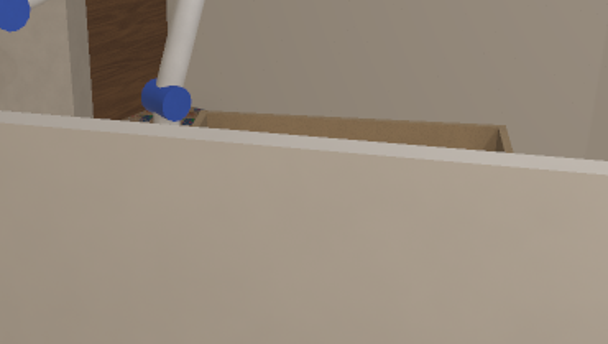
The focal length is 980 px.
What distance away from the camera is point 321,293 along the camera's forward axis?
21.95 inches

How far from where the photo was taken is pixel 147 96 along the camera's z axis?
1461 millimetres

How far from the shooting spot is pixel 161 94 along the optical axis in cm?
143.9

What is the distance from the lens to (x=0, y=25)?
1.24 m

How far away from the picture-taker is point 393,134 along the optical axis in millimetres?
1297

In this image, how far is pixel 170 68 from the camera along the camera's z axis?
1.44 metres

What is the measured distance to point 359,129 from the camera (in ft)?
4.26

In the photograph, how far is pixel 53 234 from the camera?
576 millimetres

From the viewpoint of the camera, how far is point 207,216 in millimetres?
552
